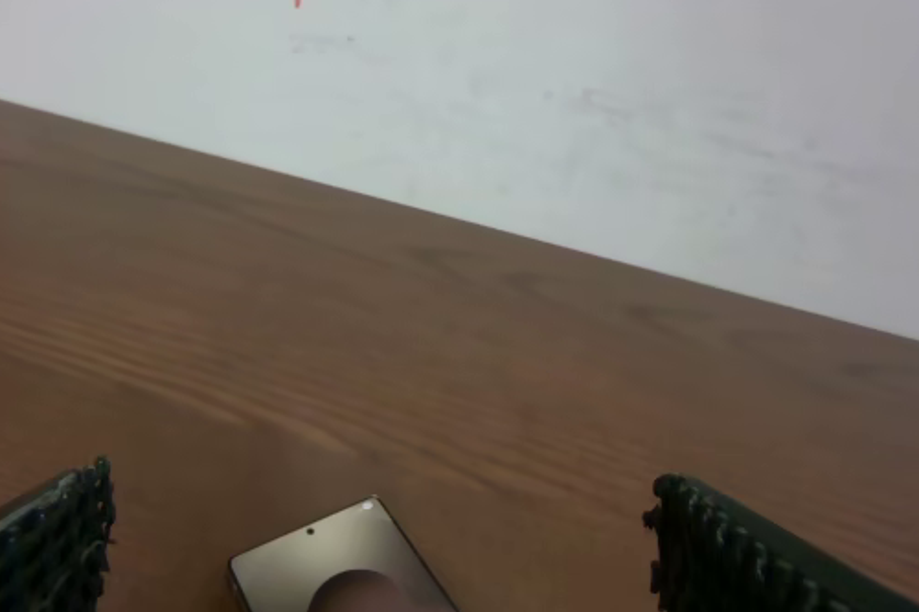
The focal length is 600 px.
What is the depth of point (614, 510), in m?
0.33
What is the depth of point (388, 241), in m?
0.54
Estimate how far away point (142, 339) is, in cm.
36.0
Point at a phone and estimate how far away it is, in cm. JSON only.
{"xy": [340, 574], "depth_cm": 25.2}
